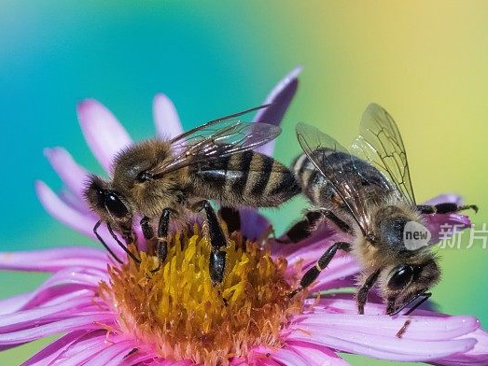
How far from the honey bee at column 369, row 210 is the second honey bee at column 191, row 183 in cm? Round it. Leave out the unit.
1
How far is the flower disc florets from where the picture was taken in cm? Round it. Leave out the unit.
7
